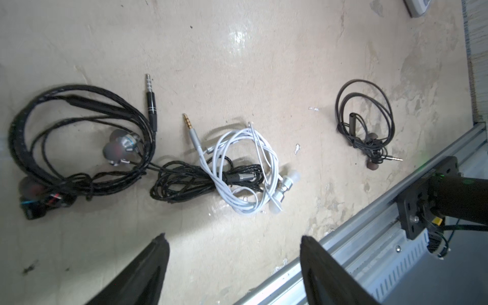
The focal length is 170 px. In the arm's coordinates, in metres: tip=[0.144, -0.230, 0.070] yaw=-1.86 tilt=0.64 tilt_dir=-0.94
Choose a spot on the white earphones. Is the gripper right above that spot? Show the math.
White earphones: at (220, 187)
Where the gripper would land: (208, 212)
Gap right in the picture ≈ 0.005 m
Gap up in the picture ≈ 0.023 m
Picture right, in the arm's axes = (cos(yaw), sin(yaw)) = (cos(-1.86), sin(-1.86)) = (-0.285, -0.958)
Picture up, in the arm's axes = (-sin(yaw), cos(yaw)) = (0.958, -0.285)
Move = gap right × picture right + gap up × picture up = 0.005 × (-0.285, -0.958) + 0.023 × (0.958, -0.285) = (0.021, -0.011) m
Target = tip + move = (0.144, -0.230) + (0.021, -0.011) = (0.165, -0.241) m
Length of the move = √(0.021² + (-0.011)²) = 0.024 m
Lined up (within 0.02 m)? 0.024 ≥ 0.02, so no
